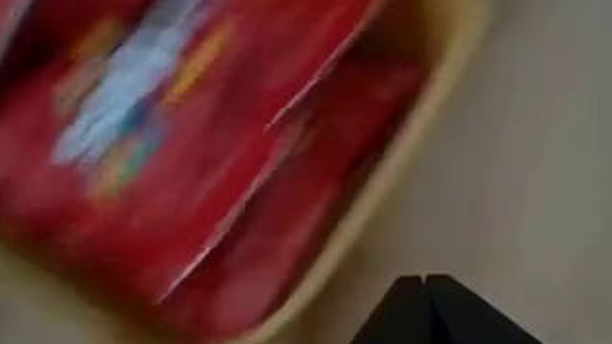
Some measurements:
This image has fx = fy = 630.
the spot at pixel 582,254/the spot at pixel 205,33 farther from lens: spot at pixel 582,254
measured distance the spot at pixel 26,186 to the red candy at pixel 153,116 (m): 0.026
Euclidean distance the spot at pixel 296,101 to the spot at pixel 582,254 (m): 0.088
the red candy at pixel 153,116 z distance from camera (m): 0.117
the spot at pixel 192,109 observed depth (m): 0.117
